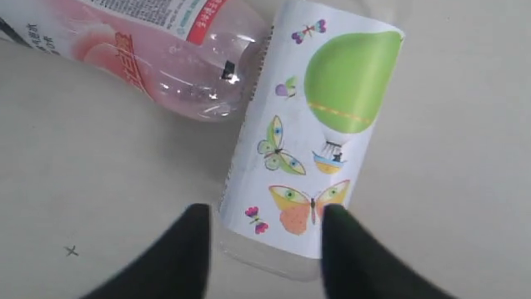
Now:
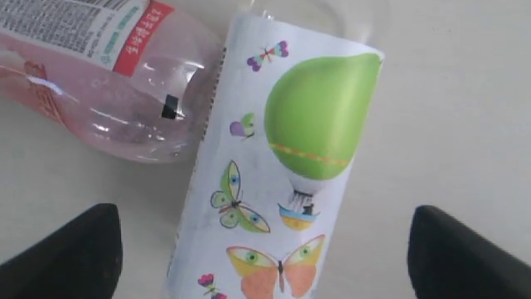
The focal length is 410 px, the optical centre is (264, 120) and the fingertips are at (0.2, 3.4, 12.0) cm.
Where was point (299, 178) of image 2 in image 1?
[331, 131]
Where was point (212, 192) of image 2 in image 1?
[258, 141]
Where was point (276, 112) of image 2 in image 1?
[314, 77]
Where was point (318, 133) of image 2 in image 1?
[348, 94]
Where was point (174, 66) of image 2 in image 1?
[233, 38]
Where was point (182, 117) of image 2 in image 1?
[236, 80]
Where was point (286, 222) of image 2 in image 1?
[319, 167]
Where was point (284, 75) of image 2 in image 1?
[322, 47]
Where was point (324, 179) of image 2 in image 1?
[351, 133]
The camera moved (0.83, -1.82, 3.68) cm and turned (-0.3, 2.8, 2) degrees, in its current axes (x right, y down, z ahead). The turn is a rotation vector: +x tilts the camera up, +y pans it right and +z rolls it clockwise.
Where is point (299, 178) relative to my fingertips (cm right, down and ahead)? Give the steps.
In image 1: (331, 131)
Lens distortion: small
Corrected for the turn = (331, 131) rotated by (0.3, -2.8, -2) degrees = (311, 127)
Disparity in y = 127 - 178 = -51 px
Pixels from centre = 127 - 120 = 7 px
Depth = (focal length · move down - pixels from centre · move ahead) / disparity = (410 · (-1.82) - 7 · 3.68) / (-51) = (-746.2 - 25.76) / (-51) = -771.96 / (-51) = 15.1 cm
Right of the camera = (x - centre x) · depth / focal length = (299 - 264) · 15.1 / 410 = 1.3 cm
Down from the camera = (y - centre y) · depth / focal length = (178 - 120) · 15.1 / 410 = 2.1 cm
From the fingertips = (right, down, depth) - fingertips = (1.3, 2.1, 15.1) - (0.2, 3.4, 12.0) = (1.1, -1.3, 3.1) cm
Is that point where the fingertips would close? no
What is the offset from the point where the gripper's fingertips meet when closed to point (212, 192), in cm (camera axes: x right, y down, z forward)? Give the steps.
In image 1: (258, 141)
Lens distortion: small
Corrected for the turn = (258, 141) rotated by (0.3, -2.8, -2) degrees = (239, 139)
Disparity in y = 139 - 192 = -53 px
Pixels from centre = 139 - 120 = 19 px
Depth = (focal length · move down - pixels from centre · move ahead) / disparity = (410 · (-1.82) - 19 · 3.68) / (-53) = (-746.2 - 69.92) / (-53) = -816.12 / (-53) = 15.4 cm
Right of the camera = (x - centre x) · depth / focal length = (212 - 264) · 15.4 / 410 = -2.0 cm
Down from the camera = (y - centre y) · depth / focal length = (192 - 120) · 15.4 / 410 = 2.7 cm
From the fingertips = (right, down, depth) - fingertips = (-2.0, 2.7, 15.4) - (0.2, 3.4, 12.0) = (-2.2, -0.7, 3.4) cm
Is that point where the fingertips would close? no
